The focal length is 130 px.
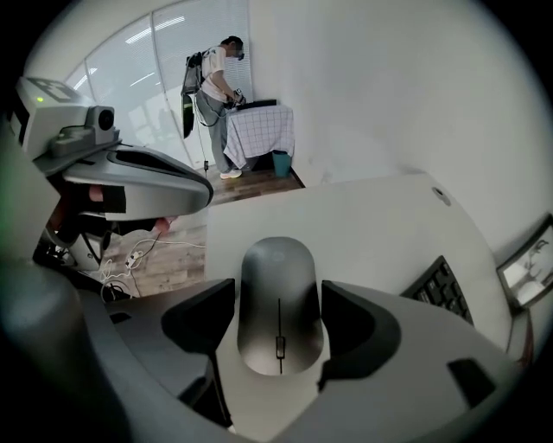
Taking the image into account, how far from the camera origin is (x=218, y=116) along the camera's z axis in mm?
1040

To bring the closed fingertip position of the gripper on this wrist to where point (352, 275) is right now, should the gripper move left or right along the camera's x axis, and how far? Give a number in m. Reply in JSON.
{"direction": "right", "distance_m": 0.080}

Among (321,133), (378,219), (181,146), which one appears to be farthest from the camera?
(181,146)

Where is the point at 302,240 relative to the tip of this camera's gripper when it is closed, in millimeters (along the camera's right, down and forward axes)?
(34, -29, 31)

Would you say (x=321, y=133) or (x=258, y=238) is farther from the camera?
(x=321, y=133)

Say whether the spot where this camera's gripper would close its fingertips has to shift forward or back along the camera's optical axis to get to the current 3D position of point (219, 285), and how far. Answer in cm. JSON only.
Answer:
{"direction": "back", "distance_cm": 3.3}

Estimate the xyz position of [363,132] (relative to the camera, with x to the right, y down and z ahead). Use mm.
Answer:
(391, -389, 468)

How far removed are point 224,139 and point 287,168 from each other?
75.3 centimetres

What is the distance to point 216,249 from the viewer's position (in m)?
0.13

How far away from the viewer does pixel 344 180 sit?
0.69m

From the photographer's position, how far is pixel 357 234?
138mm

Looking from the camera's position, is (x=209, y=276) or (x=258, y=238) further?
(x=258, y=238)

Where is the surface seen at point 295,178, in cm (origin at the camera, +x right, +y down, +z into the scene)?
(20.1, -45.4, 145.4)

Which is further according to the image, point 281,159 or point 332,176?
point 281,159

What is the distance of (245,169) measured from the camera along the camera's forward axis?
5.203 feet

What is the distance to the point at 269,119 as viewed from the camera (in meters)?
1.09

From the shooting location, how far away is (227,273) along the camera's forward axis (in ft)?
0.38

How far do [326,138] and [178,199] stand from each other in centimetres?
92.7

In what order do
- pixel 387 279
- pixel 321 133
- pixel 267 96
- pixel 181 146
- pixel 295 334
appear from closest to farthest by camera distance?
pixel 295 334 < pixel 387 279 < pixel 321 133 < pixel 267 96 < pixel 181 146

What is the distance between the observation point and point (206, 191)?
0.302 feet

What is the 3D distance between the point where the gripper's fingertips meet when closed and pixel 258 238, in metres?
0.05

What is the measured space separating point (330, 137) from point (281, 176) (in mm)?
832

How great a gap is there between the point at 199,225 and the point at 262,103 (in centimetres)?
148.7

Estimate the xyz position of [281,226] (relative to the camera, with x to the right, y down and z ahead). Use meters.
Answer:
(0.004, 0.009, 0.150)

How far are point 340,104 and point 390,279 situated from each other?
2.710 feet

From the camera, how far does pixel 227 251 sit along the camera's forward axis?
13.0cm

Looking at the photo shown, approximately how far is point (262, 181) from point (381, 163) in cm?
121.0
